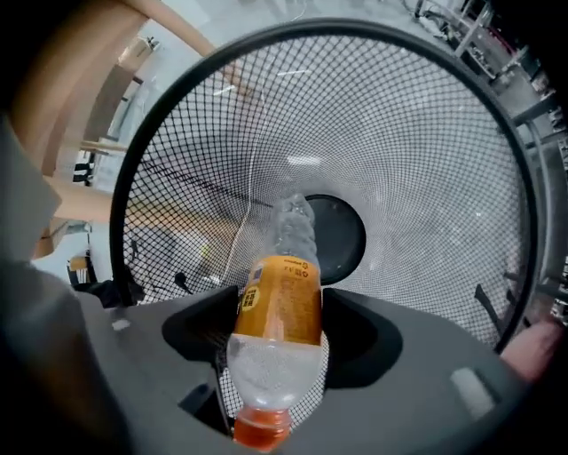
The distance from the camera to point column 358, row 110 is 24.8 cm.
Looking through the camera, point column 349, row 109 is about 25.2 cm away.
Seen from the camera, point column 398, row 167 lies at a depth of 25.6 cm.
Relative to the camera, point column 399, row 148 sits at a depth of 23.7 cm.
Point column 353, row 113 sits 25.1 cm from the camera.
